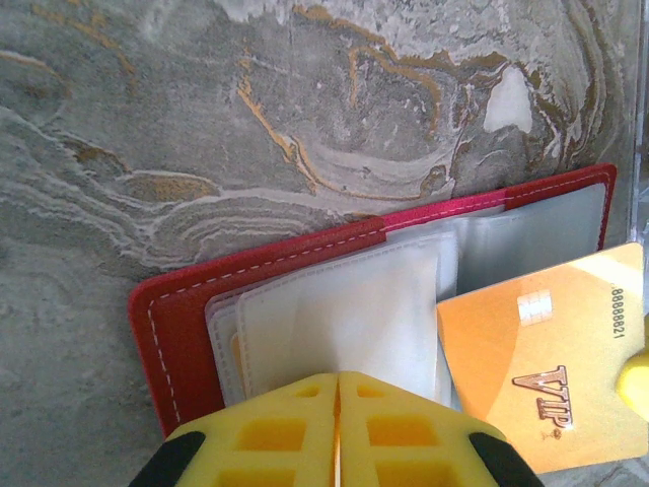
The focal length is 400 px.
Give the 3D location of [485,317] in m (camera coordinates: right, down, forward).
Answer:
(0.042, 0.020, 0.106)

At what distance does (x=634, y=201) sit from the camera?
0.166m

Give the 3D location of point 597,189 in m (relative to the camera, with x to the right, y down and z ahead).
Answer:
(0.089, -0.018, 0.130)

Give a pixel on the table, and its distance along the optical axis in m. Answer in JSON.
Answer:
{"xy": [203, 122], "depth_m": 0.072}

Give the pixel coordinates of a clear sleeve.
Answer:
(345, 304)

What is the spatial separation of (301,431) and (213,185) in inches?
1.88

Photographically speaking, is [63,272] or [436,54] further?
[436,54]

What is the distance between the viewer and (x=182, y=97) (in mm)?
69

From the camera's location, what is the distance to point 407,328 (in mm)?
102

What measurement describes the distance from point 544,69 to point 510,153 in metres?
0.026

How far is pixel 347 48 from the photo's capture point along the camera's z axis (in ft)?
0.271

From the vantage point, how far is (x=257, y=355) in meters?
0.083

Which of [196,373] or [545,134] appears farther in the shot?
[545,134]

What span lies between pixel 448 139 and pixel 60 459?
0.362ft

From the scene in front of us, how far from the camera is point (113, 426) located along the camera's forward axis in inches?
3.06

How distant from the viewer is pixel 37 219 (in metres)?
0.063

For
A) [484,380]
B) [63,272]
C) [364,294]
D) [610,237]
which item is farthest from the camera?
[610,237]

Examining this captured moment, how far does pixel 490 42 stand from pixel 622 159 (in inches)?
3.53

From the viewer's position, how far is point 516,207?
11.6 centimetres
